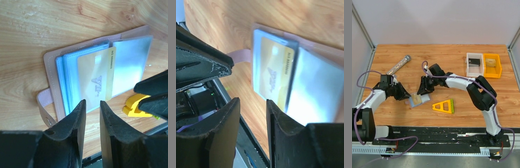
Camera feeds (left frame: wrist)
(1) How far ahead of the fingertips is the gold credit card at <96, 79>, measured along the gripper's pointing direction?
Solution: About 1.8in along the axis.
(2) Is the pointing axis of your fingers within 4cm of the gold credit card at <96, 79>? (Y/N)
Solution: Y
